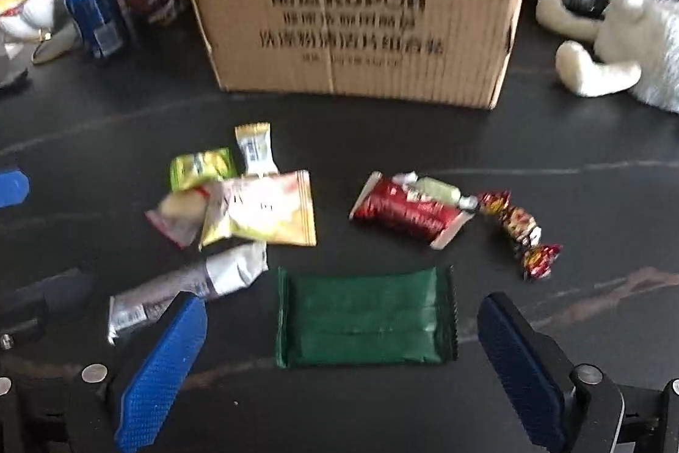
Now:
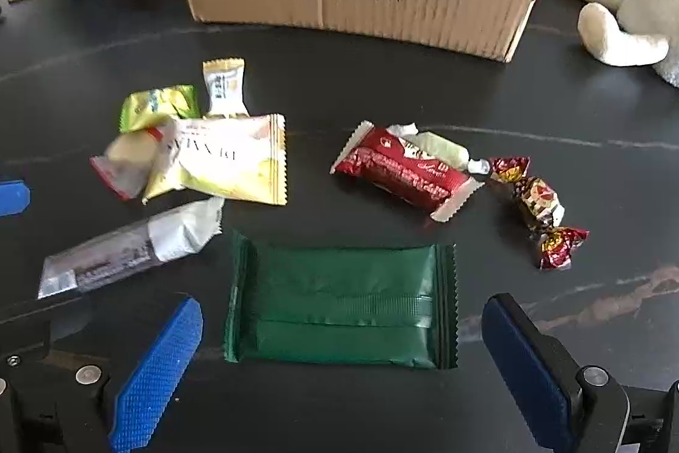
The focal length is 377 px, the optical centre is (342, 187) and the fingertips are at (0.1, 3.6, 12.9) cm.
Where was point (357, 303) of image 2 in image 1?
[377, 315]
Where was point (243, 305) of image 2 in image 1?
[289, 324]
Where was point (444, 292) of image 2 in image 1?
[445, 303]
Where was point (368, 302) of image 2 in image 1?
[385, 314]
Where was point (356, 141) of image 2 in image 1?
[368, 190]
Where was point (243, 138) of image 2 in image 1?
[277, 193]
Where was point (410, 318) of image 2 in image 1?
[419, 324]
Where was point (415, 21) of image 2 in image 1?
[410, 82]
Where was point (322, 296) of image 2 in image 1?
[349, 311]
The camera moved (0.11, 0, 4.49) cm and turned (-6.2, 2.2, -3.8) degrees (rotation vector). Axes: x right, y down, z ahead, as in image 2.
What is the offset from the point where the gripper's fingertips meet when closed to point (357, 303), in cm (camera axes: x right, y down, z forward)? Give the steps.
Same point in image 1: (377, 315)
Lens distortion: too large to triangulate
Depth ≈ 13.9 cm
Right of the camera = (x - centre x) · depth / focal length = (357 - 342) · 13.9 / 377 = 0.6 cm
Down from the camera = (y - centre y) · depth / focal length = (303 - 187) · 13.9 / 377 = 4.3 cm
Offset = (right, down, depth) - fingertips = (0.6, 4.3, 13.9) - (0.1, 3.6, 12.9) = (0.5, 0.7, 1.0) cm
Between the fingers? maybe
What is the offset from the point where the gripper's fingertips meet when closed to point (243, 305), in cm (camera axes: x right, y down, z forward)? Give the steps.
Same point in image 1: (289, 324)
Lens distortion: small
Corrected for the turn = (289, 324) rotated by (6.2, -2.2, 3.8) degrees = (269, 276)
Shift in y = 276 - 305 = -29 px
Pixels from centre = 276 - 187 = 89 px
Depth = (focal length · move down - pixels from centre · move ahead) / shift = (377 · 0 - 89 · 4.49) / (-29) = (0 - 399.61) / (-29) = -399.61 / (-29) = 13.8 cm
Right of the camera ≈ -3.8 cm
Down from the camera ≈ 4.6 cm
Offset = (right, down, depth) - fingertips = (-3.8, 4.6, 13.8) - (0.1, 3.6, 12.9) = (-3.9, 1.0, 0.9) cm
Between the fingers? maybe
